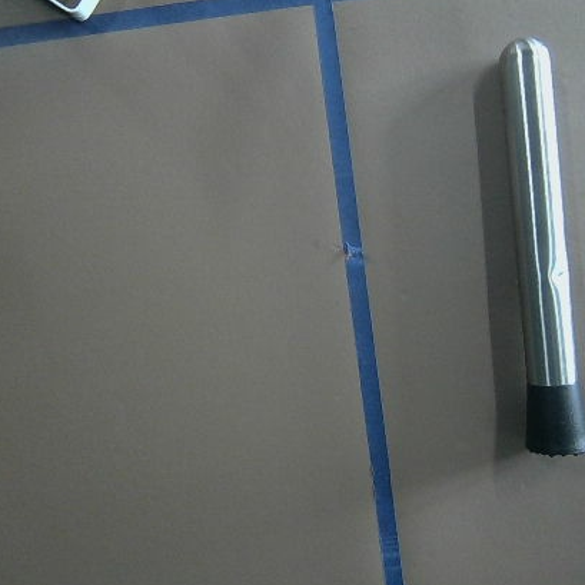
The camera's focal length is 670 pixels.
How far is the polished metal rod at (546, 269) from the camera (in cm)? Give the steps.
True span ~ 20.6 cm
Edges: (531, 39), (559, 453)
Span in the image = sqrt((559 - 531)**2 + (453 - 39)**2) = 415 px
Distance from the camera = focal length * true span / span in the image = 670 * 20.6 / 415 = 33.3 cm
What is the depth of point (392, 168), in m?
0.347
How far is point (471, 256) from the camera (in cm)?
35.0
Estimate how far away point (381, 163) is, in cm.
34.7
